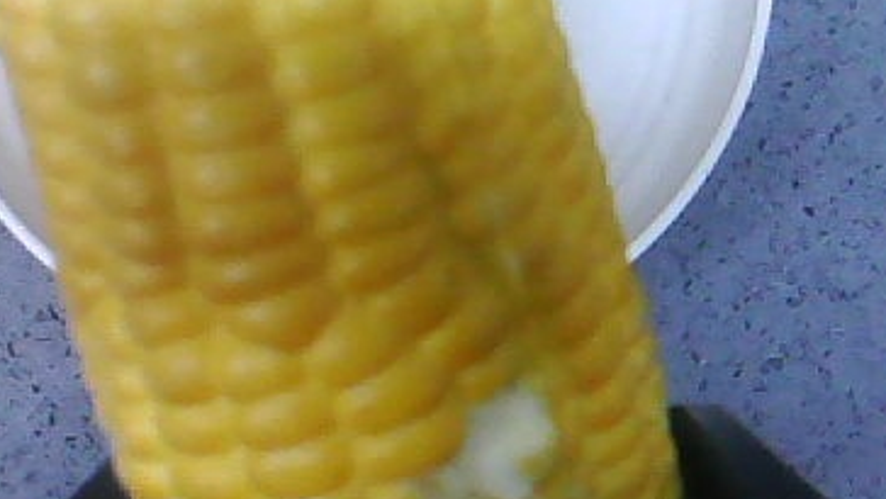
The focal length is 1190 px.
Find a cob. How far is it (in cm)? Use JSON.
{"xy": [354, 303], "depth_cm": 8.1}
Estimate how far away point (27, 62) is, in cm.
8.1
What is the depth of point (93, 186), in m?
0.08
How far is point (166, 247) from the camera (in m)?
0.08
